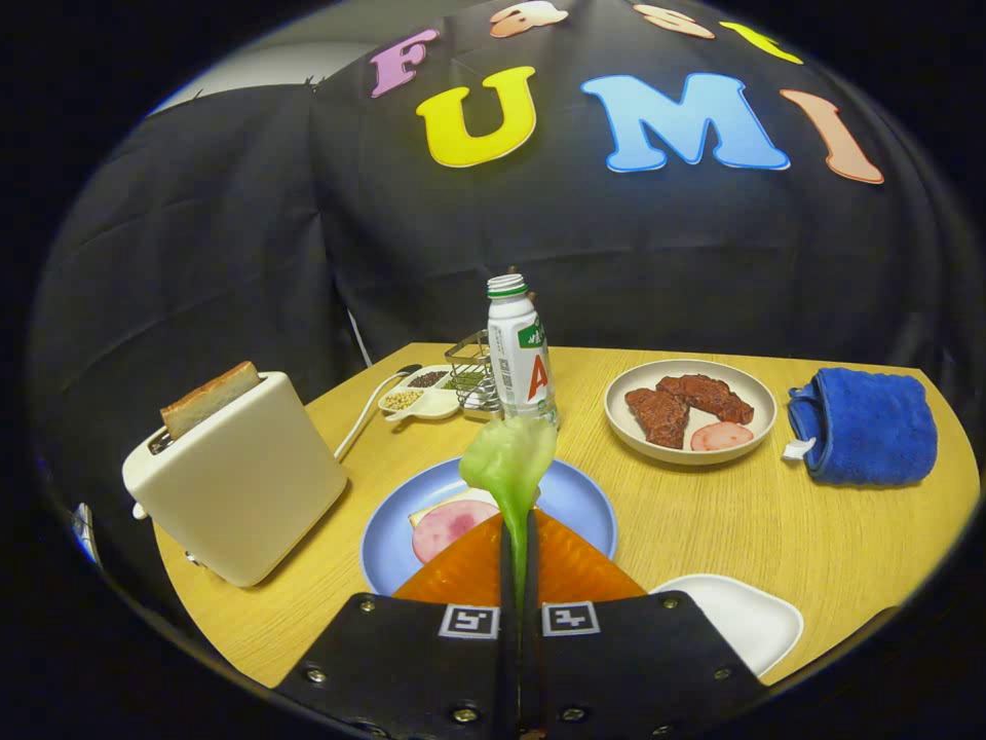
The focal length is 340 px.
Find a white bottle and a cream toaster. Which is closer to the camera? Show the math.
White bottle: at (522, 355), depth: about 33.2 cm
Cream toaster: at (244, 484), depth: about 20.9 cm
Compare the depths: 20.9 < 33.2
Closer to the camera: cream toaster
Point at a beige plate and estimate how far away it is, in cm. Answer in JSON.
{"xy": [753, 406], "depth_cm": 34.1}
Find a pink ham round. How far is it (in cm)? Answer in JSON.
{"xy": [447, 527], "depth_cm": 24.6}
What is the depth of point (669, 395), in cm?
39.2
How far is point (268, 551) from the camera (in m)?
0.215
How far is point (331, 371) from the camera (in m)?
0.970
